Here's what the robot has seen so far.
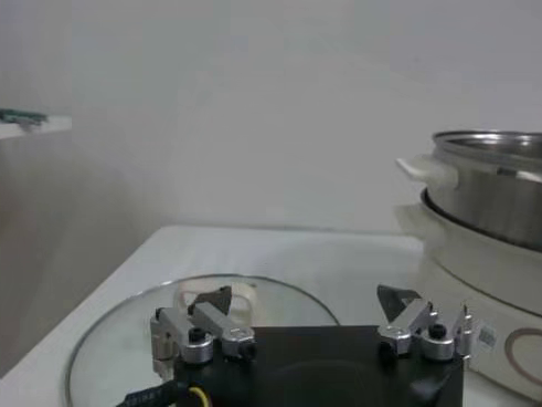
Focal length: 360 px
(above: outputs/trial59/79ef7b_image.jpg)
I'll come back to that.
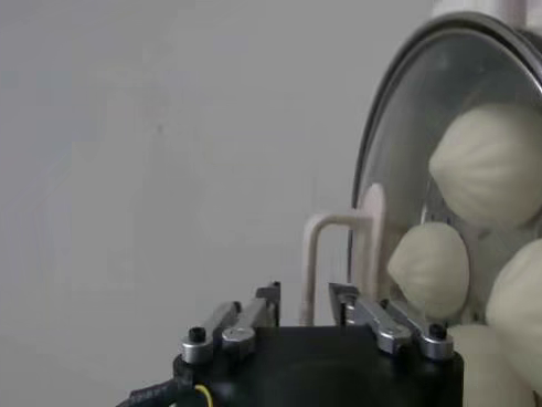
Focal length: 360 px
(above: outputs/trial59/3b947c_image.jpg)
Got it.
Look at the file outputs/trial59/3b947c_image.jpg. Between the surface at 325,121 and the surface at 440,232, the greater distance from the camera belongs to the surface at 325,121.
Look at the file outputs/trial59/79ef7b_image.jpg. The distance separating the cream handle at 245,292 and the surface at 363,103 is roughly 422 mm.
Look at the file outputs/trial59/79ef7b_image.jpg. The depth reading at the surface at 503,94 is 614 mm.
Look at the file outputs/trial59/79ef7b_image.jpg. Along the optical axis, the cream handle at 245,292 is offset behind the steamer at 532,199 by 108 mm.
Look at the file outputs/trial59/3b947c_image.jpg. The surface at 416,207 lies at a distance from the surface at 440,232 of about 40 mm.
